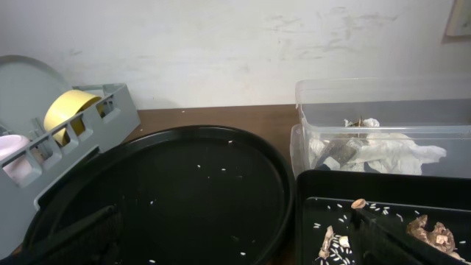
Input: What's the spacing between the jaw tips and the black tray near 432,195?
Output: Estimated at 0.307 metres.
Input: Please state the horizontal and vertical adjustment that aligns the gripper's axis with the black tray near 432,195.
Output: Move the gripper 0.238 metres to the right and 0.116 metres down.
